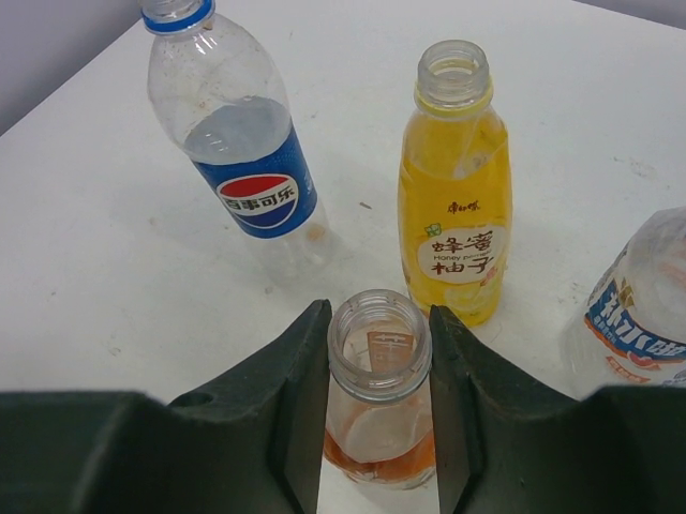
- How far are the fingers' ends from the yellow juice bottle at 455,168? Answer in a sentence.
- That's about 8.4 cm.
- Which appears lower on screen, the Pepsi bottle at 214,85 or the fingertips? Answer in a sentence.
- In the picture, the fingertips appear lower than the Pepsi bottle at 214,85.
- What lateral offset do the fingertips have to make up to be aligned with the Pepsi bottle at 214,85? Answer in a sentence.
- I'd say 8.0 cm to the left.
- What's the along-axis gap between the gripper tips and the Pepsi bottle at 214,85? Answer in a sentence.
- It's 12.2 cm.
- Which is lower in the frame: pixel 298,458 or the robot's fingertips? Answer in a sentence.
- In the frame, pixel 298,458 appears lower than the robot's fingertips.
